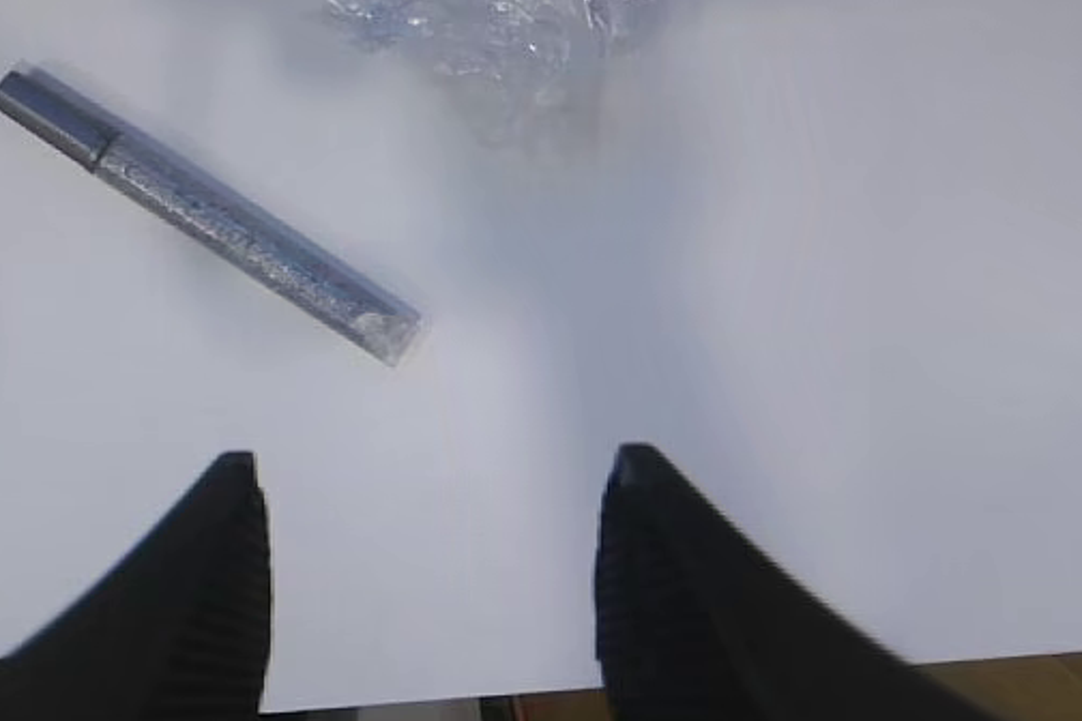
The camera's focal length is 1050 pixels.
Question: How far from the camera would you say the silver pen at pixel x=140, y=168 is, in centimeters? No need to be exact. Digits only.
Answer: 29

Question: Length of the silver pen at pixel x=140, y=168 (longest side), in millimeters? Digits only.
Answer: 131

